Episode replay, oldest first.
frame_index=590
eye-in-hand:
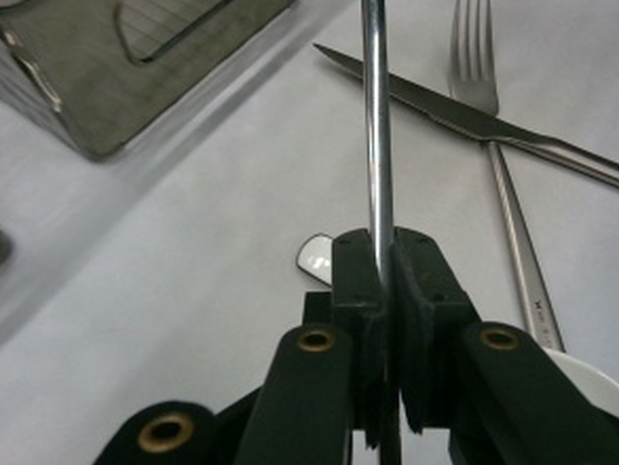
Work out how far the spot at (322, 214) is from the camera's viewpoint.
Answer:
Around 196 millimeters.
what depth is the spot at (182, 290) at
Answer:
Around 181 millimeters.
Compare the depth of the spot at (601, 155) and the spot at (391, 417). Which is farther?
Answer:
The spot at (601, 155).
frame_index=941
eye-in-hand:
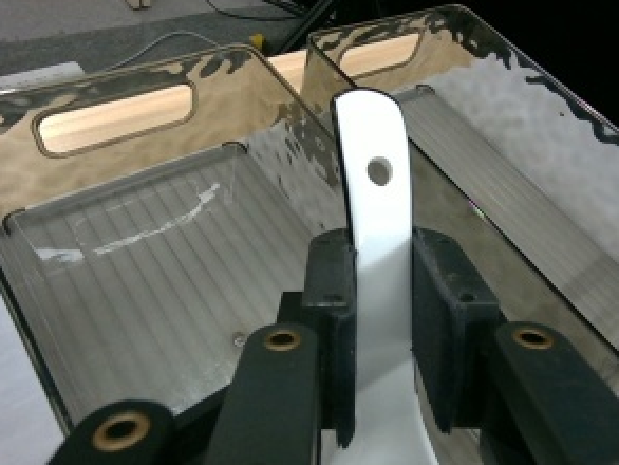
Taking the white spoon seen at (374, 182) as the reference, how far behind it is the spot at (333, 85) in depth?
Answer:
Around 186 millimeters.
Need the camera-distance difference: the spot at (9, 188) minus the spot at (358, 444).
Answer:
Around 162 millimeters.
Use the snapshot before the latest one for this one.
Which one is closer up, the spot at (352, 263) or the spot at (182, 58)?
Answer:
The spot at (352, 263).
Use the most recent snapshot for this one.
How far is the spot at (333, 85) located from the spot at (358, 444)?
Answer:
Around 226 millimeters.
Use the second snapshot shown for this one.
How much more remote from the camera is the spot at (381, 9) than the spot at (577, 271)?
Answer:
Around 834 millimeters.
